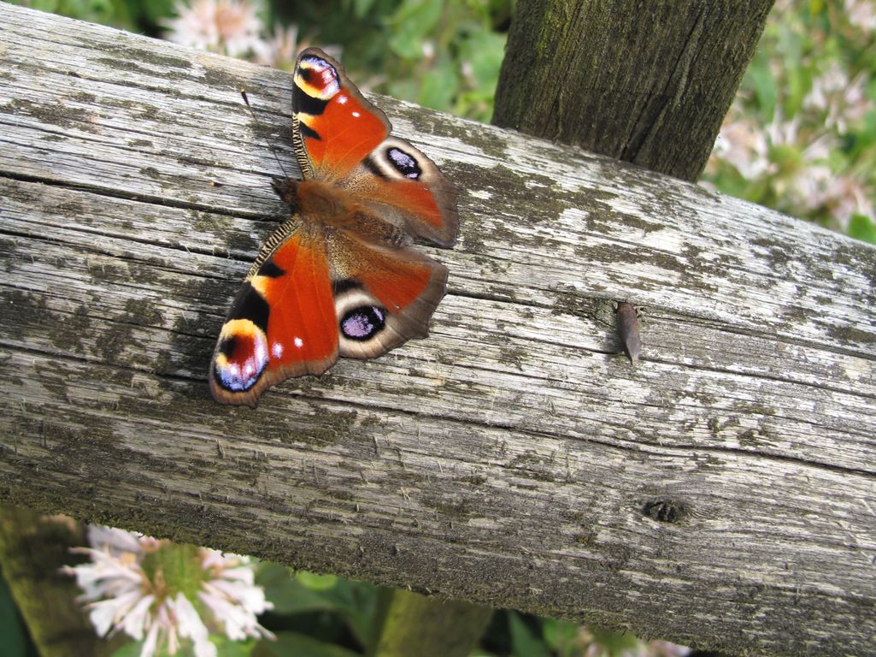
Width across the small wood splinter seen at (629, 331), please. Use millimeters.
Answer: 3 millimeters
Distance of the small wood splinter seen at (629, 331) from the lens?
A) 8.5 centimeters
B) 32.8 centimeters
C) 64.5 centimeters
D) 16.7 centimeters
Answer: D
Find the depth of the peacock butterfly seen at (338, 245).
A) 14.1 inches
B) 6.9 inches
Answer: B
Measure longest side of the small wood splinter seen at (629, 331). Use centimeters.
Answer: 1.0 centimeters
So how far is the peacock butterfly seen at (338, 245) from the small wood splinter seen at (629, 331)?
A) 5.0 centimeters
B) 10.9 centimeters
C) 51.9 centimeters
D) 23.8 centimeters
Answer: A
